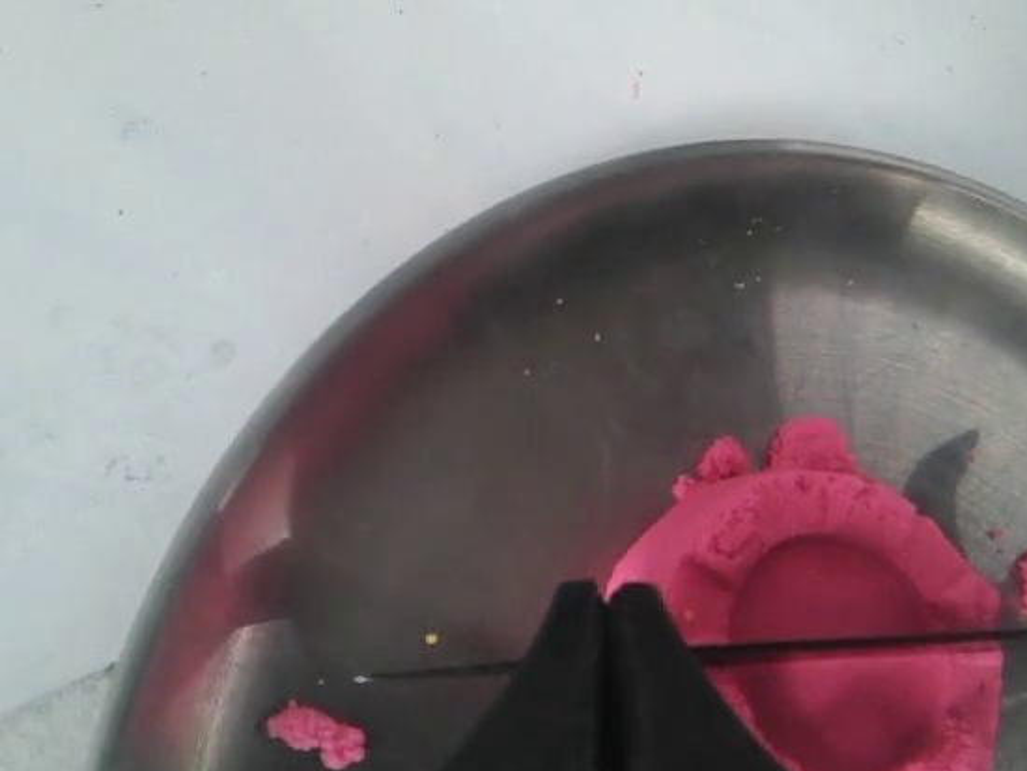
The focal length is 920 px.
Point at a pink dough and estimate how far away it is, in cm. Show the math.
Pixel: (301, 727)
Edges: (274, 716), (362, 757)
Span in the image = √((362 − 274)² + (757 − 716)²) = 97 px
Physical span ≈ 1.5 cm
Depth = focal length × physical span ÷ span in the image = 920 × 1.5 ÷ 97 = 14.2 cm
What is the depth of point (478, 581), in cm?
15.9
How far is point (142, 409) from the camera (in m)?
0.148
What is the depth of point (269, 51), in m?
0.170
